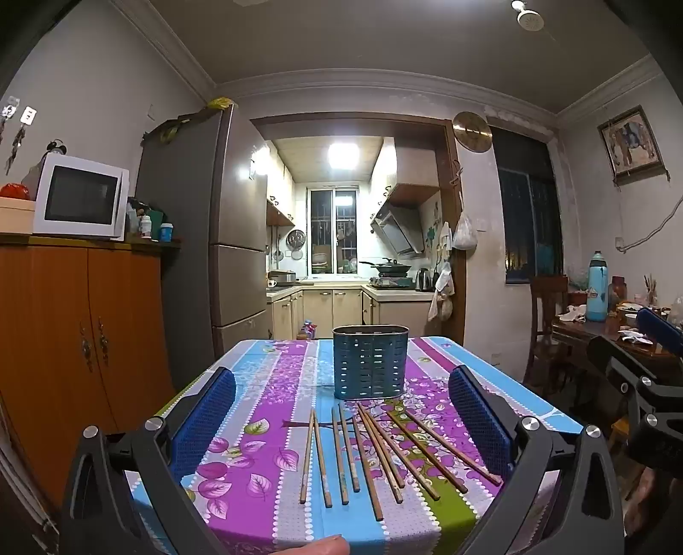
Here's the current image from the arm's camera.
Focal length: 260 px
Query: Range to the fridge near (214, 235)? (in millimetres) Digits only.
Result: 993
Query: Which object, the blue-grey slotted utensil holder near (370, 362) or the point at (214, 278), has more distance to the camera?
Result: point at (214, 278)
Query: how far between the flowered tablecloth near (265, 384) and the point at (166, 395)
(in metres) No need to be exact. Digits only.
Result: 0.71
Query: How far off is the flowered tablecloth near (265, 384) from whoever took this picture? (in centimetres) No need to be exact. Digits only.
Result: 56
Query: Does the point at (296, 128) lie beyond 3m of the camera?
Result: No
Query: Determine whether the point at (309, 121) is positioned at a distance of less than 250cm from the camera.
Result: Yes
